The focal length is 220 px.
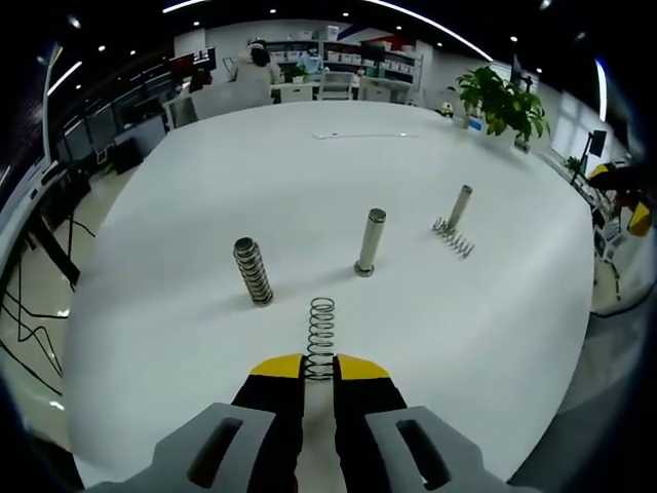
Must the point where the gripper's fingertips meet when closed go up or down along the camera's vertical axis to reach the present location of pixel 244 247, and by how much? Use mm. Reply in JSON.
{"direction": "up", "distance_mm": 64}

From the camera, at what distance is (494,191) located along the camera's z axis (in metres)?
0.30

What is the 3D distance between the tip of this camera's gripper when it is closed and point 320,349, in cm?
2.0

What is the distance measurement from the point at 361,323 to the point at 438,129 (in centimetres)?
77.0

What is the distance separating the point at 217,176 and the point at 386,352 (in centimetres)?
33.0

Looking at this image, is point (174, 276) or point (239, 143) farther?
point (239, 143)

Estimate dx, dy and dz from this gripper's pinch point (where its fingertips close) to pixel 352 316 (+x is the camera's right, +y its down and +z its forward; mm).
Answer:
(18, -15, 36)

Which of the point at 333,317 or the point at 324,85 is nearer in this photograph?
the point at 333,317

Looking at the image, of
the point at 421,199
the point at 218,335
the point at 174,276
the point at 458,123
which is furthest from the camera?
the point at 458,123

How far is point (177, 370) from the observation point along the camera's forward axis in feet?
0.38

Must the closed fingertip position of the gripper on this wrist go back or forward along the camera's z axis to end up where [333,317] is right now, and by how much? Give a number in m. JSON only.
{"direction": "forward", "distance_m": 0.035}

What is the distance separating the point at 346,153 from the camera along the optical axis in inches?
13.70

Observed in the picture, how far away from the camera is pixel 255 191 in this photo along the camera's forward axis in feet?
0.86

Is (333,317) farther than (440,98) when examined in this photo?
No

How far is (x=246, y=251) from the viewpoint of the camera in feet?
0.38

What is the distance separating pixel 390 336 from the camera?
0.461 feet

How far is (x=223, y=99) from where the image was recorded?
803mm

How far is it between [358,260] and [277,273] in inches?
2.64

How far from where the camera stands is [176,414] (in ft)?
0.30

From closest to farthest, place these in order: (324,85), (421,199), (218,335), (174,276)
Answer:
(218,335) < (174,276) < (421,199) < (324,85)

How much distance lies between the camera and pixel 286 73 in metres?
2.52

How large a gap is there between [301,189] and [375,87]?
1824 mm

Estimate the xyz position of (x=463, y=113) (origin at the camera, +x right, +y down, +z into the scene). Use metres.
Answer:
(0.603, -0.613, 0.629)

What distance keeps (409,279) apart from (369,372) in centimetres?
10.8

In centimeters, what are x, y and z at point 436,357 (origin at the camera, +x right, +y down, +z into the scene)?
(8.1, 7.2, 12.7)

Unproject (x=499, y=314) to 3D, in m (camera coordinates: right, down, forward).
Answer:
(0.163, 0.054, 0.145)

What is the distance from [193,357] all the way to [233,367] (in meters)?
0.03
